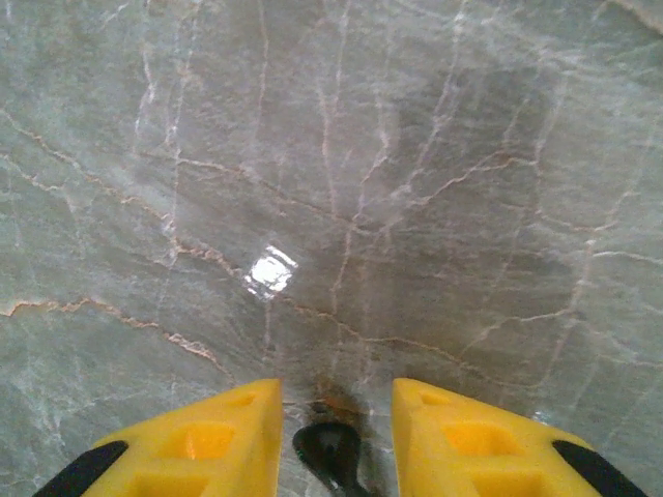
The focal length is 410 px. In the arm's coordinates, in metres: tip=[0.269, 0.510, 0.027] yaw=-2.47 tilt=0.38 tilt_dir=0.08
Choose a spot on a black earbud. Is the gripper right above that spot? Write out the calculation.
Black earbud: pixel (328, 450)
Where the gripper would land: (342, 387)
Offset right in the picture ≈ 0.002 m
Offset up in the picture ≈ -0.008 m
Picture right, in the arm's axes = (cos(yaw), sin(yaw)) = (cos(-2.47), sin(-2.47)) = (-0.783, -0.622)
Picture up, in the arm's axes = (-sin(yaw), cos(yaw)) = (0.622, -0.783)
Move = offset right × picture right + offset up × picture up = 0.002 × (-0.783, -0.622) + (-0.008) × (0.622, -0.783) = (-0.007, 0.005) m
Goal = tip + move = (0.269, 0.510) + (-0.007, 0.005) = (0.262, 0.515) m
Length of the move = √((-0.007)² + 0.005²) = 0.009 m
Lined up (within 0.02 m)? 0.009 < 0.02, so yes
